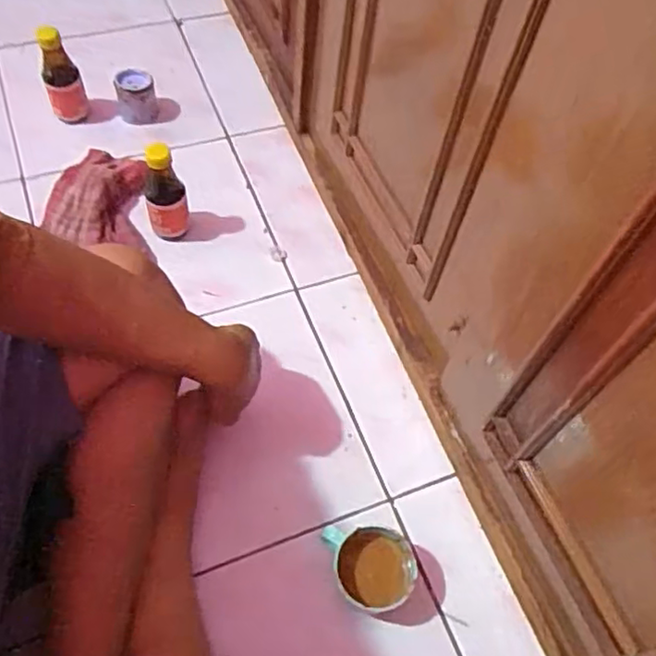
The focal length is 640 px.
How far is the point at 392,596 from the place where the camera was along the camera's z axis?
0.617 m

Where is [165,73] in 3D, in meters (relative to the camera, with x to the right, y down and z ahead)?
(-0.295, -0.463, 1.168)

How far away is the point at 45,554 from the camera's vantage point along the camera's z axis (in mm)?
546

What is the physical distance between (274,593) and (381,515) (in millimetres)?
142

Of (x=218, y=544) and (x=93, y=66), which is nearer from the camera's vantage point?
(x=218, y=544)

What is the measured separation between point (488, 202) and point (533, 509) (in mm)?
573

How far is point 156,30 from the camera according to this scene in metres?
1.255

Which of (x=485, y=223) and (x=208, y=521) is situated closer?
(x=208, y=521)

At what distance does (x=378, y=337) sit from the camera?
2.789 feet

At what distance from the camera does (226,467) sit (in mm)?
750

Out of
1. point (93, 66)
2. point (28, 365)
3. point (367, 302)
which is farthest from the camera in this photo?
point (93, 66)

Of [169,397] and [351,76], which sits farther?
[351,76]

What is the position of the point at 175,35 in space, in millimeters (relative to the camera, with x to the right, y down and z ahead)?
(-302, -578, 1269)

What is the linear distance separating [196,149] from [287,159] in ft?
0.493

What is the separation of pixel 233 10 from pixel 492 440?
3.480 feet

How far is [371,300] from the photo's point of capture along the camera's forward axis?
87.3 cm

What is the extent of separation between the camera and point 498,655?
2.130 ft

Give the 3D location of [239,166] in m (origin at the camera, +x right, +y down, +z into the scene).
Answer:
(-0.142, -0.259, 1.033)

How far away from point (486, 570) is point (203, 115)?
2.782ft

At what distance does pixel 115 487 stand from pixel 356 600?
25.2 centimetres

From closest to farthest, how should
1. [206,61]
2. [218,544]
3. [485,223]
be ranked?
[218,544], [485,223], [206,61]

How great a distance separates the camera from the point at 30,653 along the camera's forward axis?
0.506m

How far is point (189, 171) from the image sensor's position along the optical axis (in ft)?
3.299
